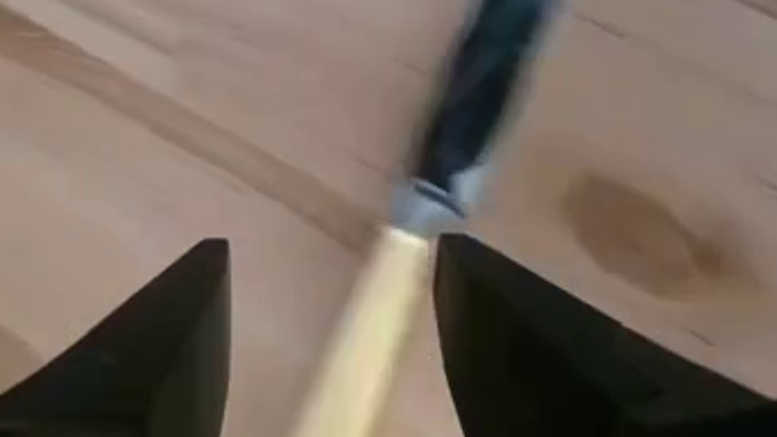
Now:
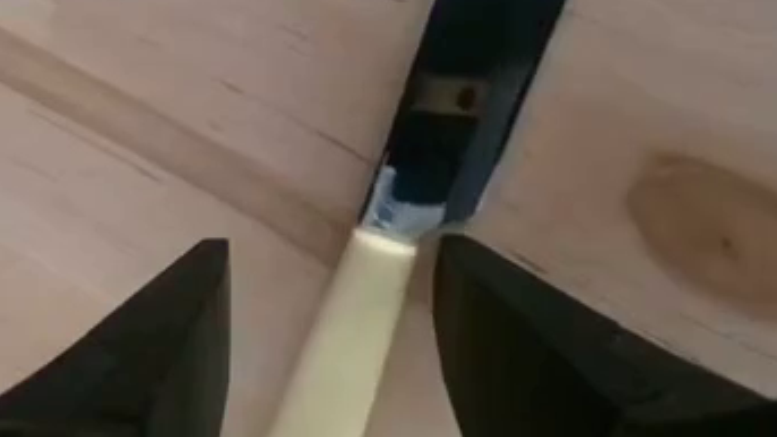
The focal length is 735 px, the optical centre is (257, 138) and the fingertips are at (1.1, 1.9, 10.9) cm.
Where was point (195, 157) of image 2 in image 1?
[269, 174]
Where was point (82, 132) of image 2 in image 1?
[188, 155]
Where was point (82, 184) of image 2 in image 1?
[184, 192]
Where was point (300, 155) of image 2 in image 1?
[344, 174]
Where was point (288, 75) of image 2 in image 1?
[341, 119]
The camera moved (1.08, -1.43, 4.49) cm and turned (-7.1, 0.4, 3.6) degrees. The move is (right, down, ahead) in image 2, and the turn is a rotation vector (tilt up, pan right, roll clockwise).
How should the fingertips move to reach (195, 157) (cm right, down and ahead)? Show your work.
Same point in image 1: (269, 174)
Lens distortion: small
Corrected for the turn = (269, 174) rotated by (7.1, -0.4, -3.6) degrees = (263, 82)
Shift in y = 82 − 157 = -75 px
Pixels from centre = 82 − 138 = -56 px
Depth = (focal length × move down − pixels from centre × move ahead) / shift = (735 × (-1.43) − (-56) × 4.49) / (-75) = (-1051.05 − (-251.44)) / (-75) = -799.61 / (-75) = 10.7 cm
Right of the camera = (x − centre x) × depth / focal length = (195 − 257) × 10.7 / 735 = -0.9 cm
Down from the camera = (y − centre y) × depth / focal length = (157 − 138) × 10.7 / 735 = 0.3 cm
Offset = (right, down, depth) − fingertips = (-0.9, 0.3, 10.7) − (1.1, 1.9, 10.9) = (-2.0, -1.6, -0.2) cm
Between the fingers? maybe
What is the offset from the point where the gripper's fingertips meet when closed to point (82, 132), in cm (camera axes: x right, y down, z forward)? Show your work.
Same point in image 1: (188, 155)
Lens distortion: small
Corrected for the turn = (188, 155) rotated by (7.1, -0.4, -3.6) degrees = (181, 68)
Shift in x = 181 − 82 = 99 px
Pixels from centre = 181 − 257 = -76 px
Depth = (focal length × move right − pixels from centre × move ahead) / shift = (735 × 1.08 − (-76) × 4.49) / 99 = (793.8 − (-341.24)) / 99 = 1135.04 / 99 = 11.5 cm
Right of the camera = (x − centre x) × depth / focal length = (82 − 257) × 11.5 / 735 = -2.7 cm
Down from the camera = (y − centre y) × depth / focal length = (132 − 138) × 11.5 / 735 = -0.1 cm
Offset = (right, down, depth) − fingertips = (-2.7, -0.1, 11.5) − (1.1, 1.9, 10.9) = (-3.8, -2.0, 0.6) cm
Between the fingers? maybe
